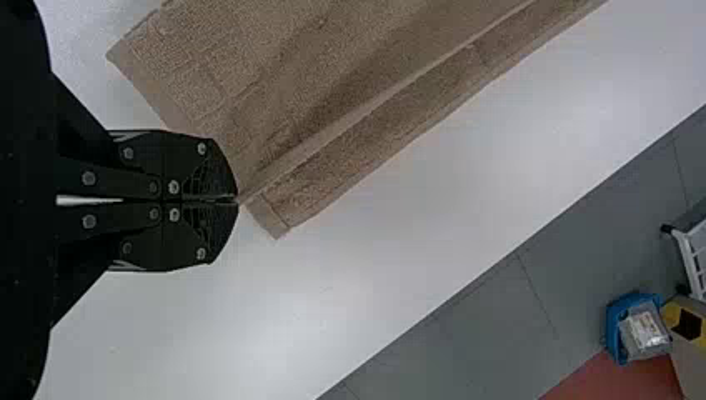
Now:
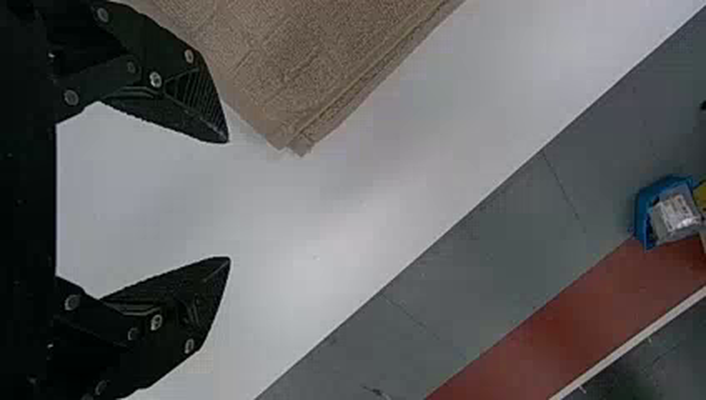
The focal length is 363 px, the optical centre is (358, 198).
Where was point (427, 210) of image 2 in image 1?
[394, 303]
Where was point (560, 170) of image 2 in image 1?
[533, 274]
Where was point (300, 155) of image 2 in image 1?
[275, 238]
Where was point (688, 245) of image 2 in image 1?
[660, 366]
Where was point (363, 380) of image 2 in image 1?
out of view
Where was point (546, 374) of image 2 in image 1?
out of view
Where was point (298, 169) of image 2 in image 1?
[275, 248]
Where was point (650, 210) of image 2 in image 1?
[619, 324]
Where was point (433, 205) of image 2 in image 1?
[401, 299]
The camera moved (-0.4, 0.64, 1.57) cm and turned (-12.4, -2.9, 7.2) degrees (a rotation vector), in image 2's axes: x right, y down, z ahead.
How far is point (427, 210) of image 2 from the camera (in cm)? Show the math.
In image 1: (394, 303)
Lens distortion: small
Corrected for the turn = (394, 303) rotated by (12.4, 2.9, -7.2) degrees = (419, 216)
Disparity in x = 419 − 427 = -8 px, too small to triangulate
Estimated depth ≈ 33.5 cm
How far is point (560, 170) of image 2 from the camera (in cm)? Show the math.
In image 1: (533, 274)
Lens distortion: small
Corrected for the turn = (533, 274) rotated by (12.4, 2.9, -7.2) degrees = (557, 172)
Disparity in x = 557 − 560 = -3 px, too small to triangulate
Estimated depth ≈ 144.8 cm
